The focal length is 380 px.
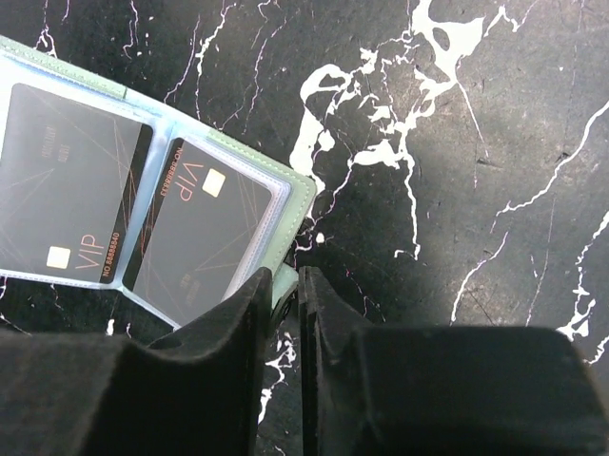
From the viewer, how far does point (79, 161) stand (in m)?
0.152

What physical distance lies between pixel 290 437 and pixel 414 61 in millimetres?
191

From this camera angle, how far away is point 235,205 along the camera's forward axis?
0.153m

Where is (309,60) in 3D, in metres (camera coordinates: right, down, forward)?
(0.002, -0.073, 0.158)

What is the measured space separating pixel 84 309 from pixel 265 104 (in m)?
0.160

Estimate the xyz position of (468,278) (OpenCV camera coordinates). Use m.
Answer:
(0.069, 0.020, 0.158)

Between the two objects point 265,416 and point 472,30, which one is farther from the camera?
point 265,416

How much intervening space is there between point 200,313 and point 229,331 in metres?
0.094

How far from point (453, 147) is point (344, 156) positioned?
0.044 m

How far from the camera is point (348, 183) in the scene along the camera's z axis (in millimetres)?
163

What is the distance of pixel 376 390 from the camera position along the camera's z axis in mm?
33

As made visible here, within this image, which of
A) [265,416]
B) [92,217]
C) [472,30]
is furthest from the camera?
[265,416]

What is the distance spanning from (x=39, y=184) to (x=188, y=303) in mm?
79

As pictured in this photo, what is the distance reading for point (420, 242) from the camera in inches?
6.32

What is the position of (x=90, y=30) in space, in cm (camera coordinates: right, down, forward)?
(-10.5, -9.9, 18.2)

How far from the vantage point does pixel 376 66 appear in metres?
0.151

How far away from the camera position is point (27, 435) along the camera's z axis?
0.095 feet

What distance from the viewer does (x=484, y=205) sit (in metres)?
0.151

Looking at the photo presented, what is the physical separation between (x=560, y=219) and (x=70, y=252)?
0.689 feet

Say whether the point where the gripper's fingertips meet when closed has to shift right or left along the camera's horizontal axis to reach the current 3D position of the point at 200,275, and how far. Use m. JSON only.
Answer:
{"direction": "left", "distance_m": 0.038}

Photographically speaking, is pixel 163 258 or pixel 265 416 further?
pixel 265 416

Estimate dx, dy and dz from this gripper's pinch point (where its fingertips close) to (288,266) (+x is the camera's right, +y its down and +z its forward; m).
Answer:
(0.000, 0.000, 0.027)

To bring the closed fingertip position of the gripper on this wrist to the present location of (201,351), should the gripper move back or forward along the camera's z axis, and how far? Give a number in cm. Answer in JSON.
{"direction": "back", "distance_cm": 8.2}

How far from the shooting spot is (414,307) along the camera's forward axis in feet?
0.546

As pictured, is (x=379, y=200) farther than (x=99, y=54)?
No

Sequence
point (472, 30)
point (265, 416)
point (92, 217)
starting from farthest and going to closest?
1. point (265, 416)
2. point (92, 217)
3. point (472, 30)

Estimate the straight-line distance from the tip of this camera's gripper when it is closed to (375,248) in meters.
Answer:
0.044
